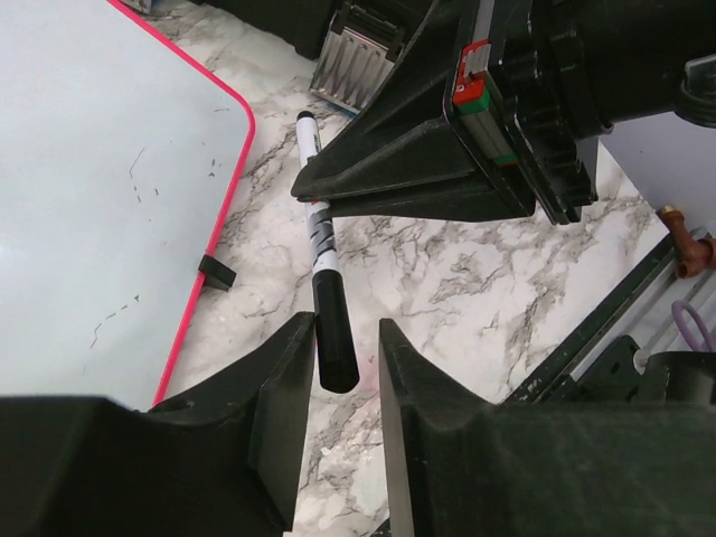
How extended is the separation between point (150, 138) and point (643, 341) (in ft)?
1.704

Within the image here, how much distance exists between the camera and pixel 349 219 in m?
0.408

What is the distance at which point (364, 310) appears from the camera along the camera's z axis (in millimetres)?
389

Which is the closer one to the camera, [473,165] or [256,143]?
[473,165]

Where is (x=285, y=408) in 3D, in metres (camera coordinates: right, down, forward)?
(-0.018, 0.032, 0.103)

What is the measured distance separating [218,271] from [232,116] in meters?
0.128

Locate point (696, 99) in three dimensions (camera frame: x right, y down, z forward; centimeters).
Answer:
(8.7, -4.6, 11.3)

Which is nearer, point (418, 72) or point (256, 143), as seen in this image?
point (418, 72)

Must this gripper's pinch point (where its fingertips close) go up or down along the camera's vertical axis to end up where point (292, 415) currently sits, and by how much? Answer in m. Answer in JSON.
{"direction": "down", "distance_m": 0.018}

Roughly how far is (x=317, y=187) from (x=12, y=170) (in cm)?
19.9

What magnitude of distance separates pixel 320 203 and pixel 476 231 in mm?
304

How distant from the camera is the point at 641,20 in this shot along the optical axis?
105 mm

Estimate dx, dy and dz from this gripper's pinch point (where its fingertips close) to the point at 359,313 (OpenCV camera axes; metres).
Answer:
(0.005, 0.016, 0.237)

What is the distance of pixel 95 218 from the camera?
0.277 meters

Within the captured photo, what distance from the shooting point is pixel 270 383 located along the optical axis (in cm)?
8.8

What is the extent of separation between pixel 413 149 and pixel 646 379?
1.029ft

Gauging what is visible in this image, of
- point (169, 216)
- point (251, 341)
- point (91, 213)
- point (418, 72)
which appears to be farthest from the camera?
point (251, 341)

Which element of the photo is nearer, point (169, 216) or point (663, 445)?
point (663, 445)

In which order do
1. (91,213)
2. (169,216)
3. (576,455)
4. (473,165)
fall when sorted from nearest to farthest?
1. (576,455)
2. (473,165)
3. (91,213)
4. (169,216)

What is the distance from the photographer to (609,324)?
0.471m

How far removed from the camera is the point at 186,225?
0.319 m

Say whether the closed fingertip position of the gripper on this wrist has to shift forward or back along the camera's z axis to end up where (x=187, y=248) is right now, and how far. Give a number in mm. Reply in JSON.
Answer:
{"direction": "forward", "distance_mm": 169}

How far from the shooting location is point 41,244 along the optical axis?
25.5cm

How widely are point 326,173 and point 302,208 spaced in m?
0.232

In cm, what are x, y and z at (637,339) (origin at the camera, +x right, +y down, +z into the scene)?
(30.3, 7.2, 47.6)

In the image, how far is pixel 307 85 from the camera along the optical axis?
435mm

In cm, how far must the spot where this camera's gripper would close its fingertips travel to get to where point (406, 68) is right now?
9.7
